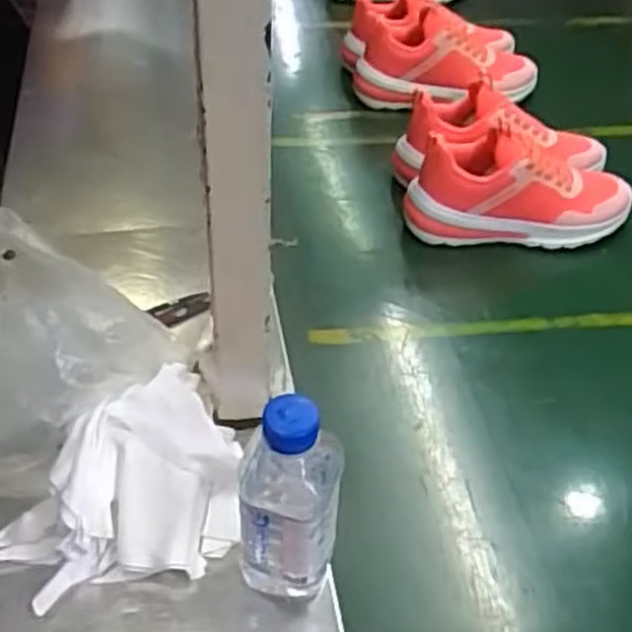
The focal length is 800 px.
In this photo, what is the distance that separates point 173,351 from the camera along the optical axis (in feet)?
2.031

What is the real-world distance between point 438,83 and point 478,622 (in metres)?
0.706

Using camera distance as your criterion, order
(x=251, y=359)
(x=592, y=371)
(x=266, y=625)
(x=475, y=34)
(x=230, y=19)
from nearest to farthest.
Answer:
(x=230, y=19) < (x=266, y=625) < (x=251, y=359) < (x=592, y=371) < (x=475, y=34)

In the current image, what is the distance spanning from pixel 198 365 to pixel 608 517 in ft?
1.128

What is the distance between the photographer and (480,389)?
72.5 cm

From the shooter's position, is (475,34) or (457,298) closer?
(457,298)

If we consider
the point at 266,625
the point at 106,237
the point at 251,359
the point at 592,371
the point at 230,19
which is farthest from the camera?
the point at 106,237

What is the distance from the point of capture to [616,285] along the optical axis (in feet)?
2.825

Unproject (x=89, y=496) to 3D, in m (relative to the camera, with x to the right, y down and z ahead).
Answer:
(-0.155, 0.124, 0.549)

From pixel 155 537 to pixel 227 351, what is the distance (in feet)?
0.450

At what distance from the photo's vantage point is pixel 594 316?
80.0cm

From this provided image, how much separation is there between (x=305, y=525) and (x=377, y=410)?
0.771 ft

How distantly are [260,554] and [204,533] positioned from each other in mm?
79

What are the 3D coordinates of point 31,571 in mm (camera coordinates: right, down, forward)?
(-193, 174, 543)

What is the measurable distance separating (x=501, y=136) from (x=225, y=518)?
1.551 feet

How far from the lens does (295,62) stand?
1.198 meters

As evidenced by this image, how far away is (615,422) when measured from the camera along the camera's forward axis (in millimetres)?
697

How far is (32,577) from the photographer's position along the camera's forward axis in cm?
54.0

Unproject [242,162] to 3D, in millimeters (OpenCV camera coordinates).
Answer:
(-44, -92, 484)

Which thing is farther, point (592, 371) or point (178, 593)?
point (592, 371)

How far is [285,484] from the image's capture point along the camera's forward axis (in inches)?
20.73

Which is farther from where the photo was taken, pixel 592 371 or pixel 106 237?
pixel 106 237

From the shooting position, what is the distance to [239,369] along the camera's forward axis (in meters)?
0.594
